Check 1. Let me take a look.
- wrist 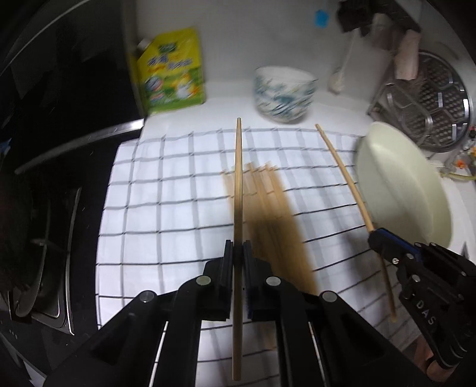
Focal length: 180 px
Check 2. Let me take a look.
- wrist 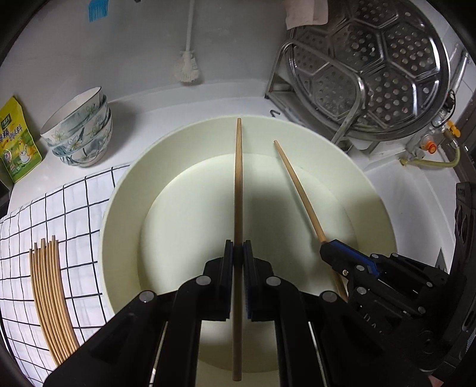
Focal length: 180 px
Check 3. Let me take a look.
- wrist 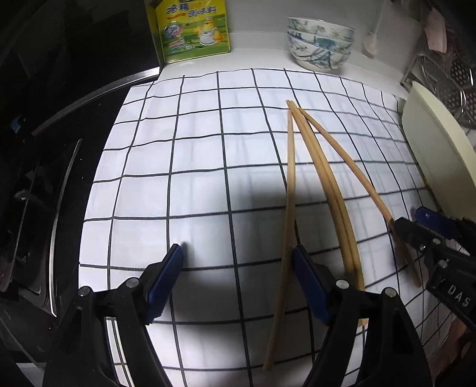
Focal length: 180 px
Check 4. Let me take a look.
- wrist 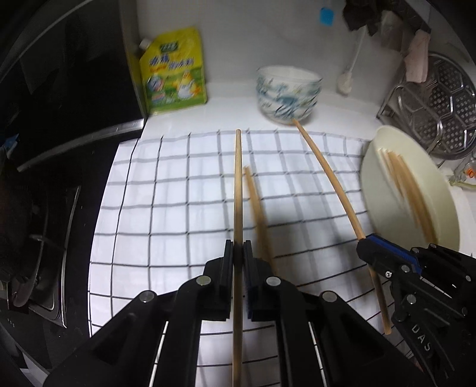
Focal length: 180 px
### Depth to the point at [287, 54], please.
Roughly 29.1 cm from the viewpoint.

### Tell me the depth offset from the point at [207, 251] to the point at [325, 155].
It's 9.0 cm deeper.

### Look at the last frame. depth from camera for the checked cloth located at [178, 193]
I'd say 23.0 cm.

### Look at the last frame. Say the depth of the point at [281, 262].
It's roughly 19.4 cm from the lens.

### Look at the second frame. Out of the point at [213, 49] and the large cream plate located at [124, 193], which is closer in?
The large cream plate located at [124, 193] is closer.

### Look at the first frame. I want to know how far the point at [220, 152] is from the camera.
Its depth is about 27.1 cm.

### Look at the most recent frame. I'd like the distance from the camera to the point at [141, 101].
The depth is 27.6 cm.

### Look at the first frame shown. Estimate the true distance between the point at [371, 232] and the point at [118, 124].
approx 43.7 cm

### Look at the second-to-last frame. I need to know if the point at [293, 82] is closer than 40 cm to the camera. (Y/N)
Y

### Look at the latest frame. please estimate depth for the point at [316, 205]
Its depth is about 23.6 cm.

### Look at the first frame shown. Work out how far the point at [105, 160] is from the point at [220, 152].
Looks like 20.9 cm.

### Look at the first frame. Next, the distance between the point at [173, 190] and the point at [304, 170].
roughly 20.1 cm

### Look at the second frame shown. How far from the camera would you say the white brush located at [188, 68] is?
It's 25.7 cm away.

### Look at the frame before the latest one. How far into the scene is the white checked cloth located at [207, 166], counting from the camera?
The white checked cloth located at [207, 166] sits about 15.0 cm away.

